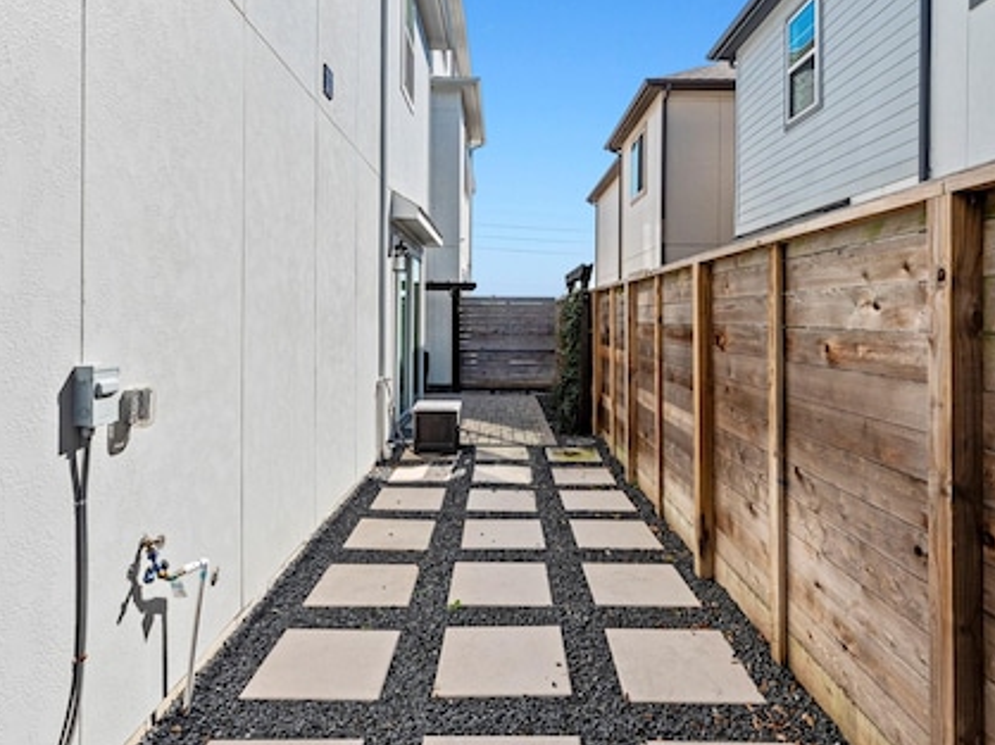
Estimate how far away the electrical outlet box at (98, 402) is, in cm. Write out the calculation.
Edges: (91, 364), (91, 431)
True size ≈ 20.8 cm
Size in the image = 431 − 364 = 67 px
Focal length ≈ 650 px
Depth = focal length × true size / size in the image = 650 × 20.8 / 67 = 201.8 cm
